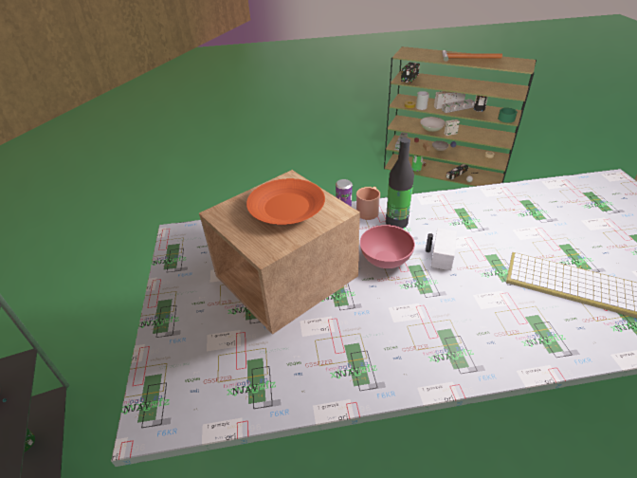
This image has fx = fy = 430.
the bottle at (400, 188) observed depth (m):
1.31
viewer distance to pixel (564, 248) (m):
1.31
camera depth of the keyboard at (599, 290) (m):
1.15
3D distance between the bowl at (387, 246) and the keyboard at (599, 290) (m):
0.59
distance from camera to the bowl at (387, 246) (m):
1.33
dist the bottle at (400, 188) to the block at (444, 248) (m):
0.22
